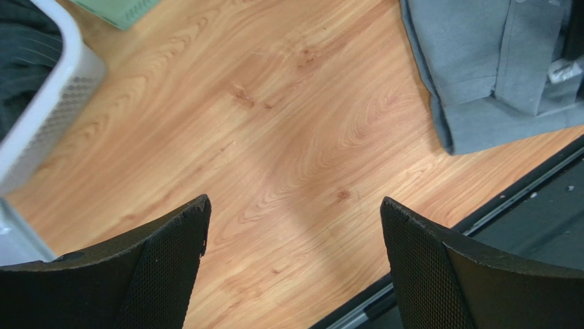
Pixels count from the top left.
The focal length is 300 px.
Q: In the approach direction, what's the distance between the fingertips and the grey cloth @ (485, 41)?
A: ~24.5 cm
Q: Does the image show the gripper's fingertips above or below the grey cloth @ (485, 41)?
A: below
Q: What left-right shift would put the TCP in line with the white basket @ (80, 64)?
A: 19.1 cm to the left
